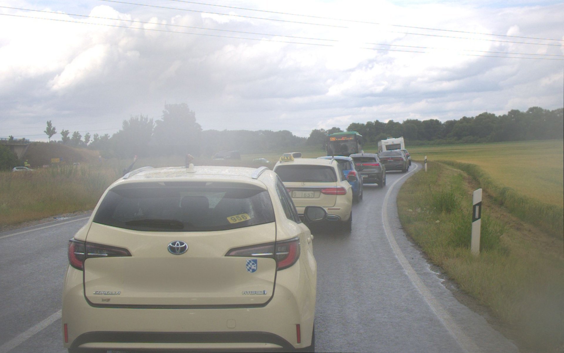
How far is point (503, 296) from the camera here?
34.0ft

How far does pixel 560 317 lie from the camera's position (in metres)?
8.57

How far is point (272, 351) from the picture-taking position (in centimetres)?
617

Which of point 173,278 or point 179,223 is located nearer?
point 173,278

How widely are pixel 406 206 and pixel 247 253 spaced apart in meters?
23.6

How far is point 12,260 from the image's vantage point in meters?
14.7

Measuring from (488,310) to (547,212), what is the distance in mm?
21216

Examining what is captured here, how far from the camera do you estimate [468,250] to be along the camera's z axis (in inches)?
576

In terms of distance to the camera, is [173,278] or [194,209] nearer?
[173,278]

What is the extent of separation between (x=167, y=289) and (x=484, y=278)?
6.11 meters

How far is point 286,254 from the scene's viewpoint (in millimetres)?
6260

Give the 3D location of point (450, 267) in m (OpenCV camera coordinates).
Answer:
(2.32, 1.28, 13.73)

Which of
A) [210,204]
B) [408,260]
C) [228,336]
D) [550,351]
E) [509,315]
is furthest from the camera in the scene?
[408,260]

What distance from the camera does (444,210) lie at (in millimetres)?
25707

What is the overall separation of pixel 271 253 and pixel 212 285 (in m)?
0.43

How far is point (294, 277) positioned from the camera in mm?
6224

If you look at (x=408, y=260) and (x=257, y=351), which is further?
(x=408, y=260)

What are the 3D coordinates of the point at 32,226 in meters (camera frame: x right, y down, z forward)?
(-5.43, 1.15, 22.06)

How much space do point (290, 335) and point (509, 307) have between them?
13.2 ft

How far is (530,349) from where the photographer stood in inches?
316

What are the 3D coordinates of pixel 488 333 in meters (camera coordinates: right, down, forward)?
(1.82, 1.39, 8.77)

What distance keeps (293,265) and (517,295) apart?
4.62 metres

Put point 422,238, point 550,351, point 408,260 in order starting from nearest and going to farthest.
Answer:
point 550,351
point 408,260
point 422,238
